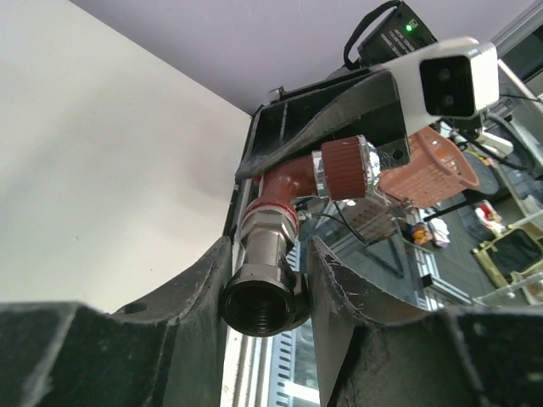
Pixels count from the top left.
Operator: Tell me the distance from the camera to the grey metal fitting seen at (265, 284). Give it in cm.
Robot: 11.5 centimeters
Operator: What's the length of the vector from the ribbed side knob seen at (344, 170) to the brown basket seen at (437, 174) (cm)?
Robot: 78.0 centimeters
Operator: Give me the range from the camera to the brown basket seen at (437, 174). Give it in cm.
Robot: 85.7 centimeters
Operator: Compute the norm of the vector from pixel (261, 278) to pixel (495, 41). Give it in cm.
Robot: 78.3 centimeters
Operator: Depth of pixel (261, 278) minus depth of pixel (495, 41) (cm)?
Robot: -53.7 centimeters
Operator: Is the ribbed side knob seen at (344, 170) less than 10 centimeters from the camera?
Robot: No
